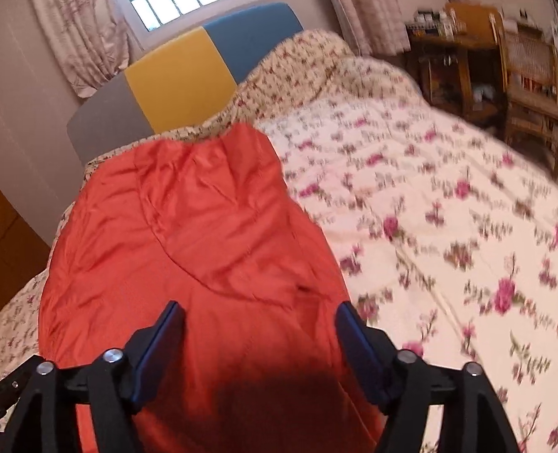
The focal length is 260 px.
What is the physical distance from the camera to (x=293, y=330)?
9.6cm

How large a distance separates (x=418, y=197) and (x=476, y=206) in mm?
63

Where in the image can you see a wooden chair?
(527, 84)

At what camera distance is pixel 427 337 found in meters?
0.137

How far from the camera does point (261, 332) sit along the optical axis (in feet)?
0.315

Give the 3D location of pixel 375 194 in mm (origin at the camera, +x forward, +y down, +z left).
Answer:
(251, -34, -100)

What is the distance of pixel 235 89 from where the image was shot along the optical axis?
0.887 m

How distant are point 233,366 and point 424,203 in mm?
219

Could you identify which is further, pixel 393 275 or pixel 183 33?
pixel 183 33

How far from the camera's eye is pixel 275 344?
9.3 centimetres

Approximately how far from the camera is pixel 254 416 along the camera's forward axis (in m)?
0.079

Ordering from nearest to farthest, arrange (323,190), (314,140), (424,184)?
(424,184) < (323,190) < (314,140)

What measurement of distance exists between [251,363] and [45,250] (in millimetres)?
2074

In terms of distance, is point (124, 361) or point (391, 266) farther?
point (391, 266)

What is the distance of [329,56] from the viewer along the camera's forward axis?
0.813 m

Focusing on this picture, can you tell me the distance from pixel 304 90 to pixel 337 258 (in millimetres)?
860

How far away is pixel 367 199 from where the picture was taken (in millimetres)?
250

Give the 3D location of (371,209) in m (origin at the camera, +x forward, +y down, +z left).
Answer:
(0.239, -0.017, -0.091)
